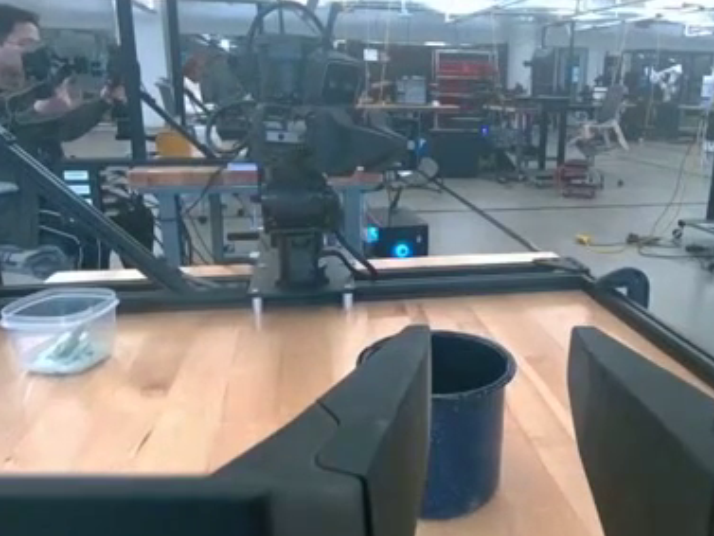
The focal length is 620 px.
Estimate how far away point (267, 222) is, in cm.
73.1
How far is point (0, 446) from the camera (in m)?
0.447
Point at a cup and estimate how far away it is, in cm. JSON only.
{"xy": [472, 430], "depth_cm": 36.5}
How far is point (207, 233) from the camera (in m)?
2.388
